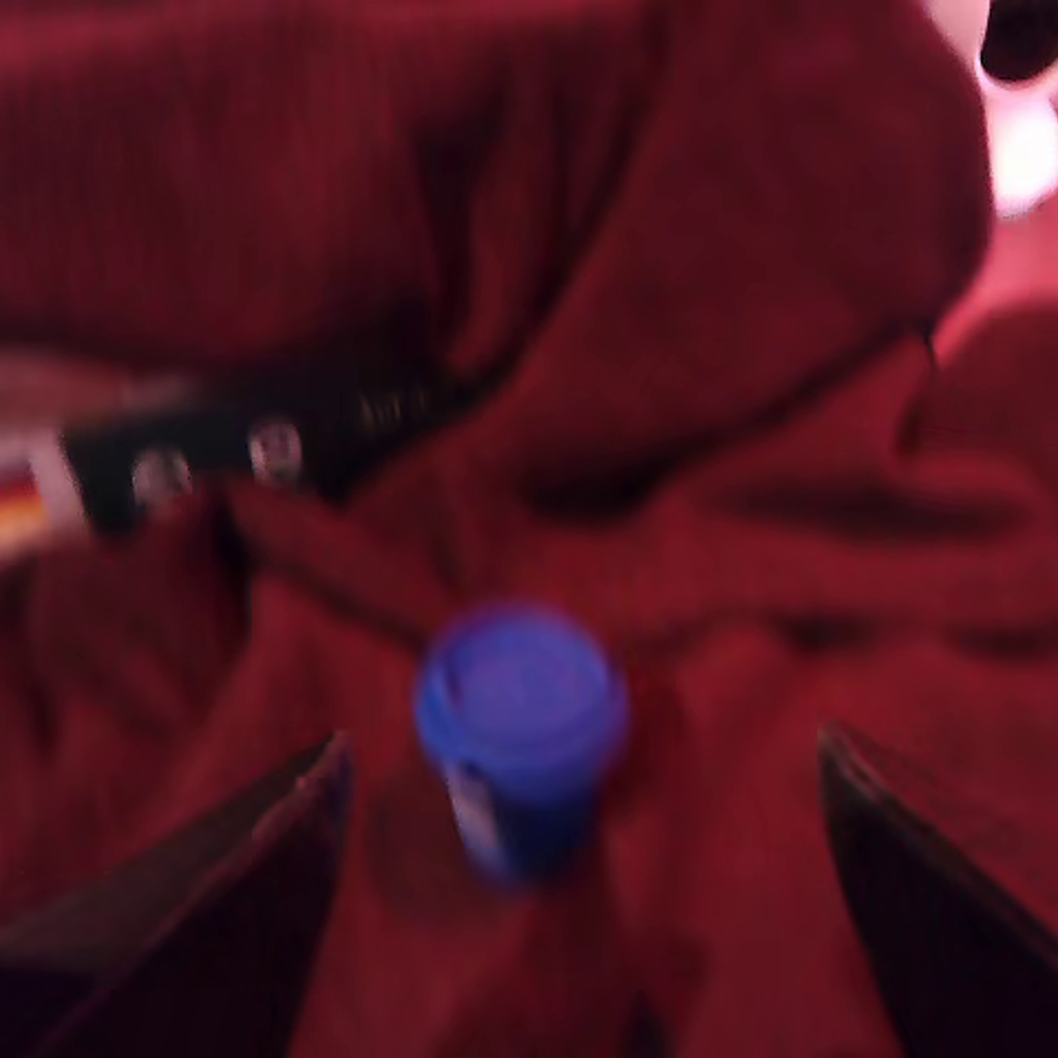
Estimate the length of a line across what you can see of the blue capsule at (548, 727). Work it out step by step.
True span ≈ 3.4 cm
Edges: (441, 774), (628, 694)
Span in the image = sqrt((628 - 441)^2 + (774 - 694)^2) = 203 px
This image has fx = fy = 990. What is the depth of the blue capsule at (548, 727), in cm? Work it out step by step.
Distance from the camera = focal length * true span / span in the image = 990 * 3.4 / 203 = 16.6 cm
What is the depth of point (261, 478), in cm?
23.9
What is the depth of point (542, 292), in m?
0.228
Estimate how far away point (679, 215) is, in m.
0.225
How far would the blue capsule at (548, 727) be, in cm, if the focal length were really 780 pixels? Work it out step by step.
Distance from the camera = focal length * true span / span in the image = 780 * 3.4 / 203 = 13.1 cm
